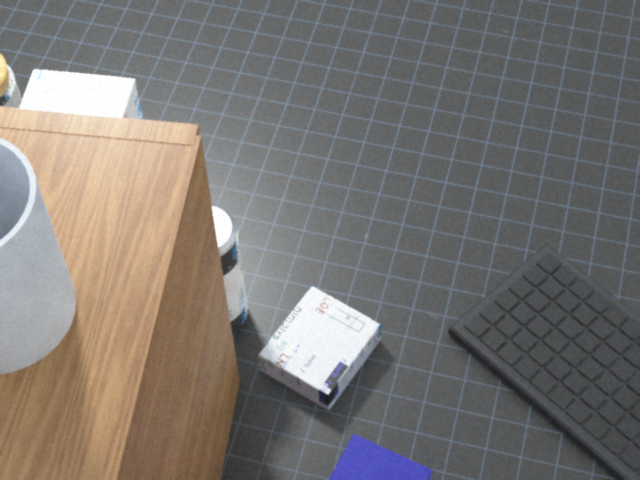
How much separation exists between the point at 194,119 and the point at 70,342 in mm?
557

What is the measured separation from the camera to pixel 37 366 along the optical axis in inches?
26.24

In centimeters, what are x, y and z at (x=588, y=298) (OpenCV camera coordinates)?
(23.8, 5.2, 105.7)

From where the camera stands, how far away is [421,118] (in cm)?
119.8

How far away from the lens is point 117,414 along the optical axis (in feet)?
2.128

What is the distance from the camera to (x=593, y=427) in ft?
3.225

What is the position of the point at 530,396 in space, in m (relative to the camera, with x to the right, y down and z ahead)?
(0.177, 0.132, 1.005)

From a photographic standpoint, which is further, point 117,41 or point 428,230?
point 117,41

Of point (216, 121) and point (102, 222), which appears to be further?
point (216, 121)

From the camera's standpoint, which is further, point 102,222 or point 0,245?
point 102,222

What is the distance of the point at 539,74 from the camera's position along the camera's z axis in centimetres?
122.8

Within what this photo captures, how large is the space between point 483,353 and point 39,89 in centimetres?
44.0

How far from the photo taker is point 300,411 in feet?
3.330

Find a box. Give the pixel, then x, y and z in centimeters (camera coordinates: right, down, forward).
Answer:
[319,347], at (0.0, 9.2, 101.7)

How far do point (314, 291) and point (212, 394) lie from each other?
182 mm

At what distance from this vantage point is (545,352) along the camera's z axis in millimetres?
1024

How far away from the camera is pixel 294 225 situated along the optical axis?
1125 millimetres

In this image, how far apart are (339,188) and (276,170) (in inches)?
2.57
